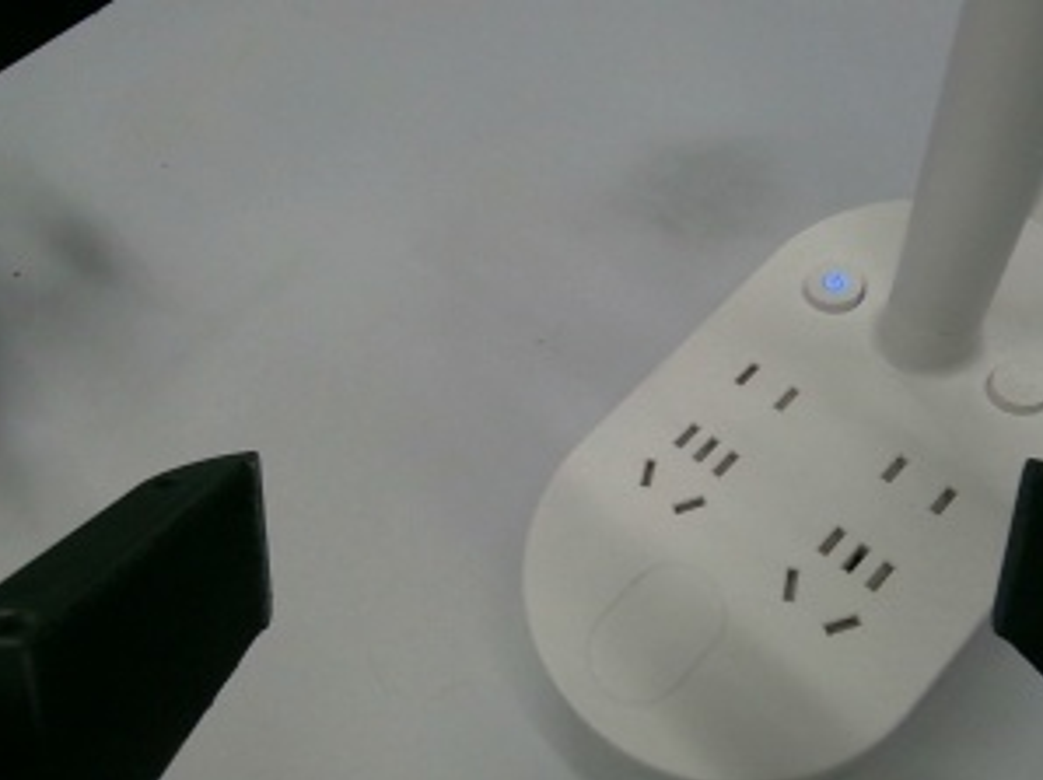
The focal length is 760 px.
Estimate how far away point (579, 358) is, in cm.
25.2
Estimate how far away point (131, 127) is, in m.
0.39
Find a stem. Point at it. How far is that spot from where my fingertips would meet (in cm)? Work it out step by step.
Where the fingertips would meet: pixel (612, 463), depth ≈ 11.2 cm
Stem: pixel (1006, 159), depth ≈ 13.4 cm
Forward = object depth − fingertip depth = 13.4 − 11.2 = 2.2 cm
Right of the fingertips ≈ 7.2 cm
Down from the fingertips ≈ -5.3 cm
Straight-line distance = √(forward² + right² + down²) = √(2.2² + 7.2² + (-5.3)²) = 9.2 cm
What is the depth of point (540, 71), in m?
0.33
